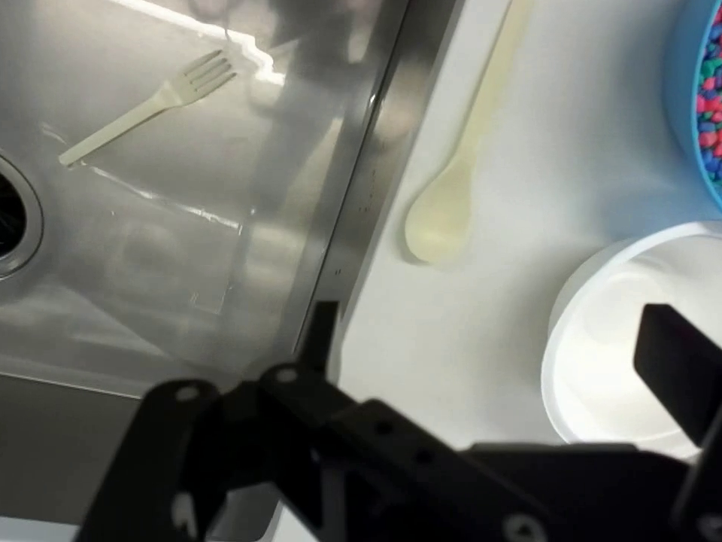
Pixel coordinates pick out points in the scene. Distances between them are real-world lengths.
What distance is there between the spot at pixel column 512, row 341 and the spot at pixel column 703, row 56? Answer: Approx. 0.183 m
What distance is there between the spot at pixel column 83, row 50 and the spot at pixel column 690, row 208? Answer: Approx. 0.421 m
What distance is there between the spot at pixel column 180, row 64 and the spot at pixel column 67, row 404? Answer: Approx. 0.310 m
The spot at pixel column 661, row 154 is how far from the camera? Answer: Approx. 0.306 m
